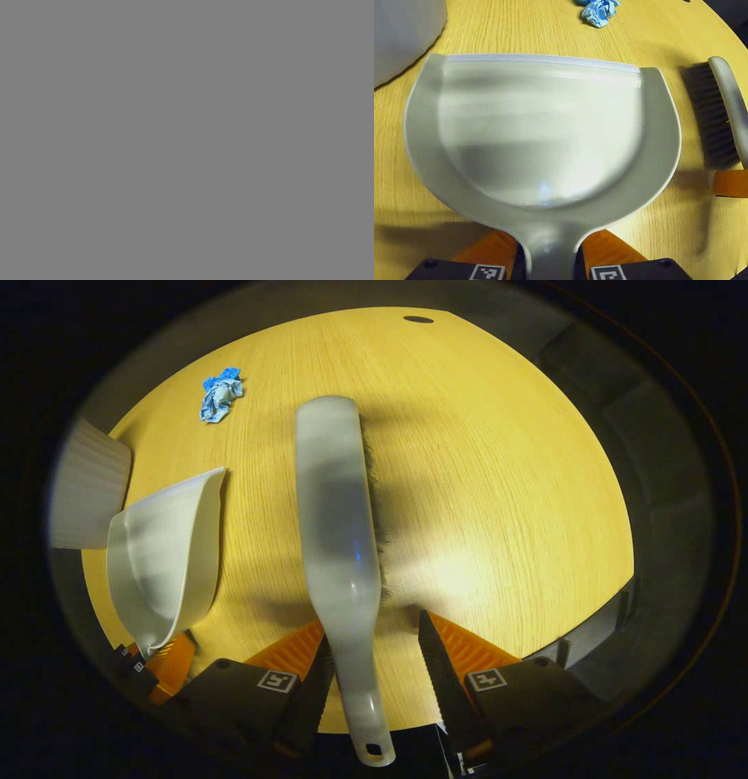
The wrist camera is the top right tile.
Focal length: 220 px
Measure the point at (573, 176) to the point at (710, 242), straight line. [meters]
0.187 meters
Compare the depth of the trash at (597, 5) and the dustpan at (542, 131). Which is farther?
the trash
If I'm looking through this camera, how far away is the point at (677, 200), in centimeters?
18.2 centimeters
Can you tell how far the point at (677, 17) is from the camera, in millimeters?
297 millimeters
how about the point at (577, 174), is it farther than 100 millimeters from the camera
yes
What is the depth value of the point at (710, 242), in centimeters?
17.5 centimeters
